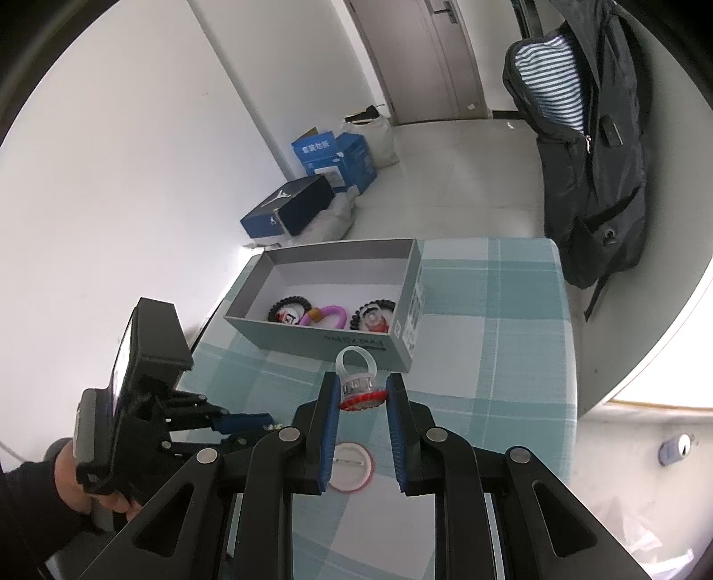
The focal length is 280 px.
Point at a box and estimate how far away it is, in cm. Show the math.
Pixel: (347, 275)
Opposite edges: (316, 358), (334, 241)
Apparent size = √((334 - 316)² + (358 - 241)²) = 118 px
True size ≈ 11.5 cm
Distance = focal length × true size / apparent size = 280 × 11.5 / 118 = 27.3 cm
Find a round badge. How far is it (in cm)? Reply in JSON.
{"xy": [352, 470], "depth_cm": 18.8}
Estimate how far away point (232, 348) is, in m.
0.318
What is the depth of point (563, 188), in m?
0.281
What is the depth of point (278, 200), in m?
1.051
